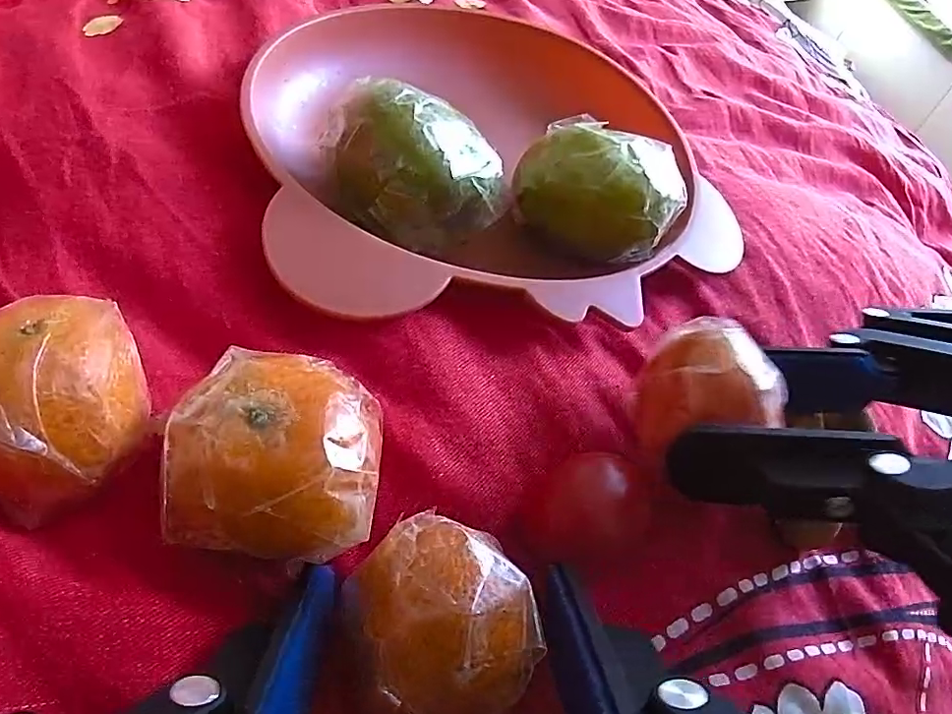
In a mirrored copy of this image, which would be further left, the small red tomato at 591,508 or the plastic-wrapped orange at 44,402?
the small red tomato

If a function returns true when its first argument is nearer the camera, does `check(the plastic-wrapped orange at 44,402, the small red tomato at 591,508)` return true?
yes

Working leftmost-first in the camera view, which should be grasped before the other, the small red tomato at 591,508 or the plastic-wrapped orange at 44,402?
the plastic-wrapped orange

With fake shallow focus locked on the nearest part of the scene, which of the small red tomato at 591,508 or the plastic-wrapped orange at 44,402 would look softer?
the small red tomato

